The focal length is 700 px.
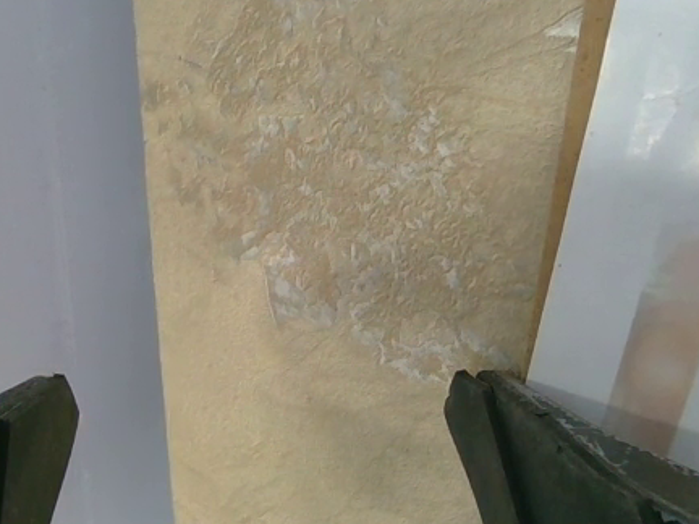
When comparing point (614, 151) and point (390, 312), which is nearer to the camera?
point (614, 151)

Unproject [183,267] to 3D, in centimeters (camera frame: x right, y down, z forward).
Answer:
(-5.0, 0.2, 20.7)

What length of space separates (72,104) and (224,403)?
0.11 m

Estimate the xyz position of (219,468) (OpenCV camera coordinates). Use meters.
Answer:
(-0.041, 0.064, 0.213)

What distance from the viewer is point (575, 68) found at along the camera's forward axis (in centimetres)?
13.1

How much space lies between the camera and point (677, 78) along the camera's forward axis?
0.12m

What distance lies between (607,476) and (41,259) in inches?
8.15

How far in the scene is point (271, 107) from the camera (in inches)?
6.93

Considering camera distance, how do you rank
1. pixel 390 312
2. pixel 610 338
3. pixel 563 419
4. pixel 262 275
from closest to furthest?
pixel 563 419, pixel 610 338, pixel 390 312, pixel 262 275

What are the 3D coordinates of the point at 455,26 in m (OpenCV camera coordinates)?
(0.021, -0.048, 0.143)

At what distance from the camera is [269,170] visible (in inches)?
7.07

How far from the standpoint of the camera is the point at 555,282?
139mm

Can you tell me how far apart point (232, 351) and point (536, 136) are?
0.351 feet

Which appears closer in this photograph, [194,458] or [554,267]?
[554,267]

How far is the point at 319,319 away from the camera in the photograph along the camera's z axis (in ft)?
0.58

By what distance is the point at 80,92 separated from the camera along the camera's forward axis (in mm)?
229

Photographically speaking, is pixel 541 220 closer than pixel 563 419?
No

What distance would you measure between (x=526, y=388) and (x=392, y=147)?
6.0cm

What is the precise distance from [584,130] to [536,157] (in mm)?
10

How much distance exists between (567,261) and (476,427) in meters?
0.04

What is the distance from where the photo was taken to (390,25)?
15.2 cm

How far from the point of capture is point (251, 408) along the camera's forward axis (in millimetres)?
199

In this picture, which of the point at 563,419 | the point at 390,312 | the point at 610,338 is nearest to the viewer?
the point at 563,419
